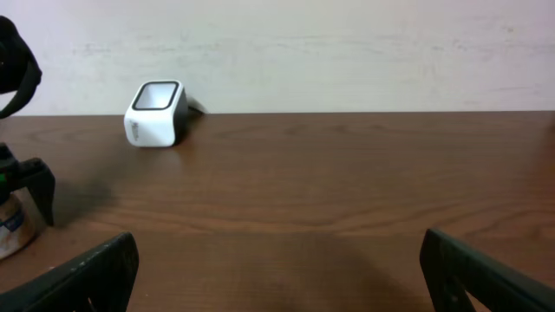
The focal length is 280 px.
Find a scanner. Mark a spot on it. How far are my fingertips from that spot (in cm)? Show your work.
Where the fingertips would meet: at (274, 258), depth ≈ 9.5 cm
Scanner: at (156, 113), depth ≈ 46.3 cm
Forward = object depth - fingertip depth = 46.3 - 9.5 = 36.8 cm
Right of the fingertips ≈ -19.5 cm
Down from the fingertips ≈ -10.4 cm
Distance = √(forward² + right² + down²) = √(36.8² + (-19.5)² + (-10.4)²) = 42.9 cm
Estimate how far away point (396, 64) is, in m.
0.533
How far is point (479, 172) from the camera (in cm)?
39.7
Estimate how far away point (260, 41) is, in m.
0.525
